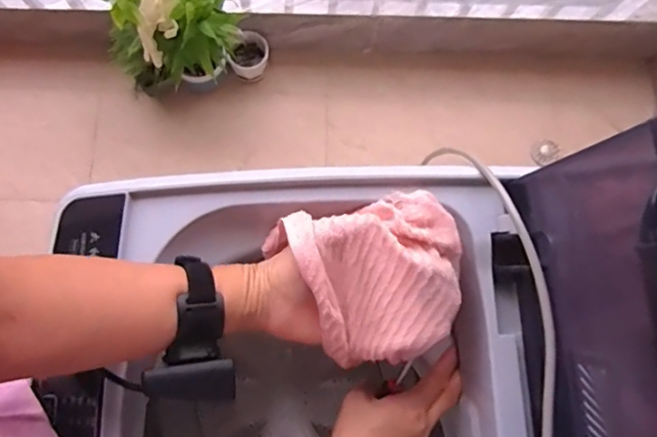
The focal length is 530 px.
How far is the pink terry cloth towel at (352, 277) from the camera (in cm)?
44.0
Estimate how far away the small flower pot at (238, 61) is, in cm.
139.2
